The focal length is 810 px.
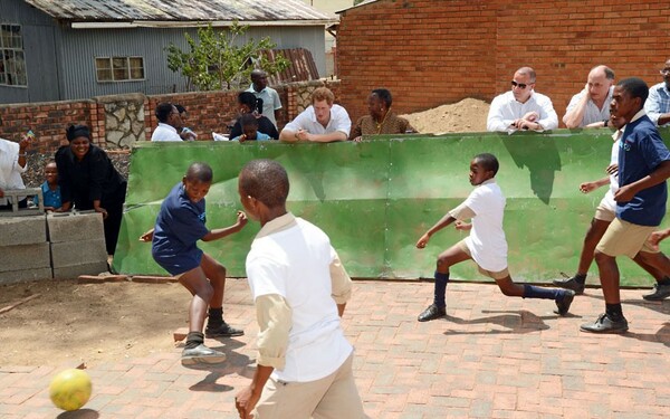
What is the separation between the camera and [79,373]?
5.21 metres

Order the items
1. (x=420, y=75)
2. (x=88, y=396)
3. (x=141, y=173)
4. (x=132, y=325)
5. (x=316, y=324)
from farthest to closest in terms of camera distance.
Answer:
(x=420, y=75) → (x=141, y=173) → (x=132, y=325) → (x=88, y=396) → (x=316, y=324)

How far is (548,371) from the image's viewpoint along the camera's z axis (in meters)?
5.66

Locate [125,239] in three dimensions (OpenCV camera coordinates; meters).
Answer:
(-2.28, 0.33, 8.81)

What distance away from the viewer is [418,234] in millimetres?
8172

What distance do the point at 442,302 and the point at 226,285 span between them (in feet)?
8.02

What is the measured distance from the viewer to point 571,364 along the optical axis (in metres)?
5.77

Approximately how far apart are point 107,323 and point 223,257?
1.54m

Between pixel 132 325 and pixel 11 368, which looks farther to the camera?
pixel 132 325

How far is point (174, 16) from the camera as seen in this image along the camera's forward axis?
810 inches

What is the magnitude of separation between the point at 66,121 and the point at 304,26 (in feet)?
40.7

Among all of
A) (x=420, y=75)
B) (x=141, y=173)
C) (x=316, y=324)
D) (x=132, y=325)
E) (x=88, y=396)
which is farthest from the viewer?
(x=420, y=75)

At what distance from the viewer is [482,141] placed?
8.09 metres

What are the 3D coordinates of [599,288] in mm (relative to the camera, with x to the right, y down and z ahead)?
(2487, 747, 7605)

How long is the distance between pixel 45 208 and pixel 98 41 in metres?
11.5

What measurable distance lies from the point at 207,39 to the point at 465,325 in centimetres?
1494

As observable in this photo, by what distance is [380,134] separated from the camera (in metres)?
8.49

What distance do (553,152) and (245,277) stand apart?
340 cm

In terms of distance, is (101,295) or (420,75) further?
(420,75)

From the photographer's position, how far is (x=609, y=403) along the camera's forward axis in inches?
202

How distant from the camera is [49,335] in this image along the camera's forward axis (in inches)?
286

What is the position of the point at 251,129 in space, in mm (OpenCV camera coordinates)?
(-914, -883, 8867)
